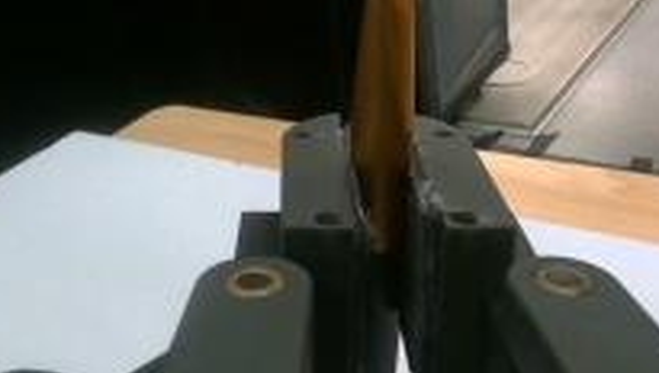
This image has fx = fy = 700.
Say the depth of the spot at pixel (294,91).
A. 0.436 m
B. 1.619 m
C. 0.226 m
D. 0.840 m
B
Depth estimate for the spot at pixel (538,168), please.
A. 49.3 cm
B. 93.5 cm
A
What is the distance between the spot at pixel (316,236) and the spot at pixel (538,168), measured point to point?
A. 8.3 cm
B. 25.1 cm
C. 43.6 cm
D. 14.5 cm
C
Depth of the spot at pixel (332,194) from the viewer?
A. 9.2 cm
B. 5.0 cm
A
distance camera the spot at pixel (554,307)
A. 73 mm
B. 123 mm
A
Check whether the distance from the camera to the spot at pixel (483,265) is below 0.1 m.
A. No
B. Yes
B
